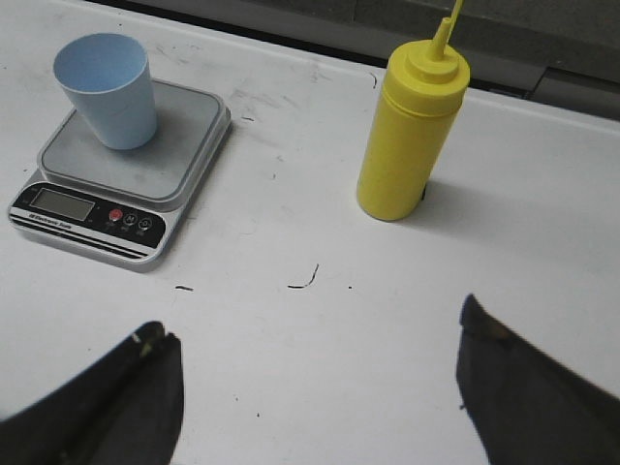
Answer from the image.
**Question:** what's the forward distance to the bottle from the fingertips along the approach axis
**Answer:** 9.7 inches

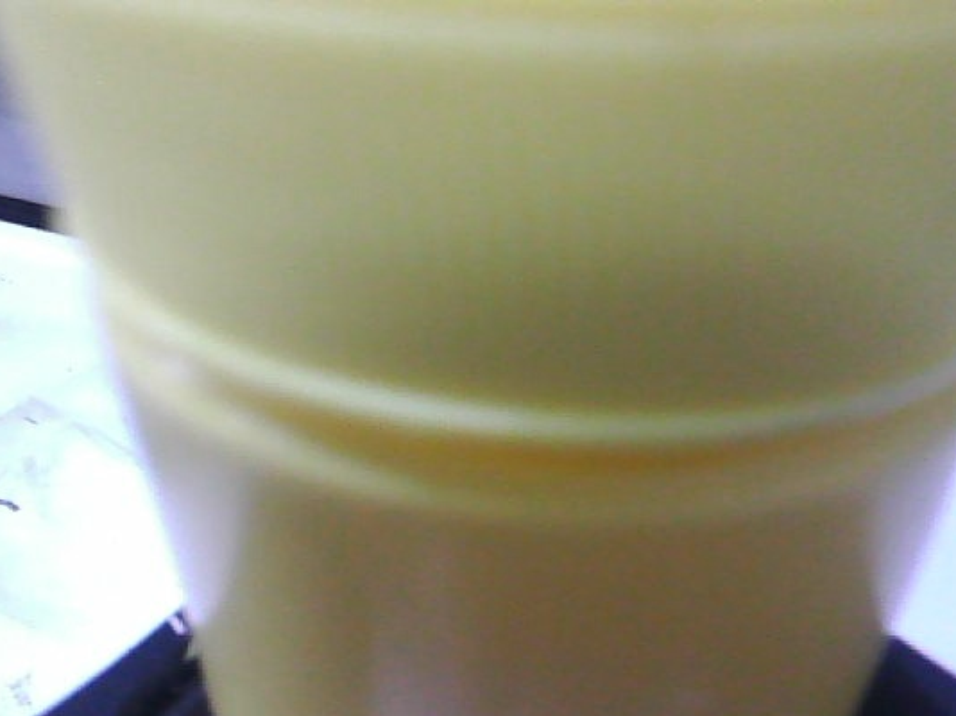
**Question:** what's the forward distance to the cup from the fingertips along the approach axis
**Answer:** 1.6 inches

